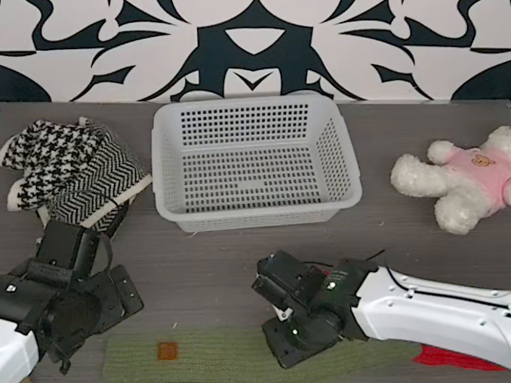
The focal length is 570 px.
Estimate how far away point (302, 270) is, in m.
0.69
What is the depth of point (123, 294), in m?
0.75
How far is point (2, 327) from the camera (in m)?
0.53
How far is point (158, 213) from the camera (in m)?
0.93
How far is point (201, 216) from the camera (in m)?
0.95
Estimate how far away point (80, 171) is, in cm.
96.7
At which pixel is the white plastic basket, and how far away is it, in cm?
(217, 168), 111.3 cm
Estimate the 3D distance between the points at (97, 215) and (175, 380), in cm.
31.0
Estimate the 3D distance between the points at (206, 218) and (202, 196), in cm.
11.5
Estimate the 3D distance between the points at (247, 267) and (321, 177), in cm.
23.3
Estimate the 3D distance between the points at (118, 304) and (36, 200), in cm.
31.6
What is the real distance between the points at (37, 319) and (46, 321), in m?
0.02
